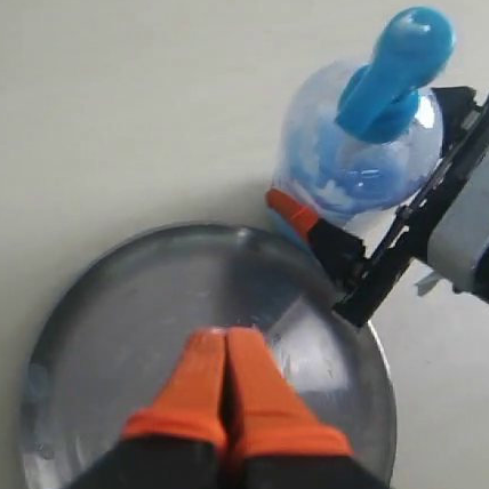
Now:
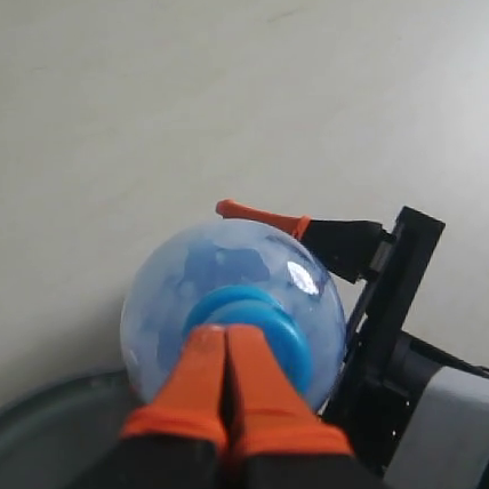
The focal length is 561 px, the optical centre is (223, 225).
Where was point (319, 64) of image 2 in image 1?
hidden
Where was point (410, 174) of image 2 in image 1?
hidden
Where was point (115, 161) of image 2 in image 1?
[256, 96]
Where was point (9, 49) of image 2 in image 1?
[194, 9]
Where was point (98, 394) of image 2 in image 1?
[220, 244]
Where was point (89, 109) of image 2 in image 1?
[243, 58]
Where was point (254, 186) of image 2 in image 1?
hidden
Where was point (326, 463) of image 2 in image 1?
on the gripper
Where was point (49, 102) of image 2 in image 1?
[215, 47]
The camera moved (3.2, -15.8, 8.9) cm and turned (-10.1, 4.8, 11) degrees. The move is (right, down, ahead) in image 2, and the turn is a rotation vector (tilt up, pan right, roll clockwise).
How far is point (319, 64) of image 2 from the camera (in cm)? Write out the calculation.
Match in image 1: hidden, so can't triangulate
Estimated depth ≈ 44.7 cm
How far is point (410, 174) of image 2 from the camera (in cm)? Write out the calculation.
Match in image 1: hidden, so can't triangulate
Estimated depth ≈ 43.6 cm
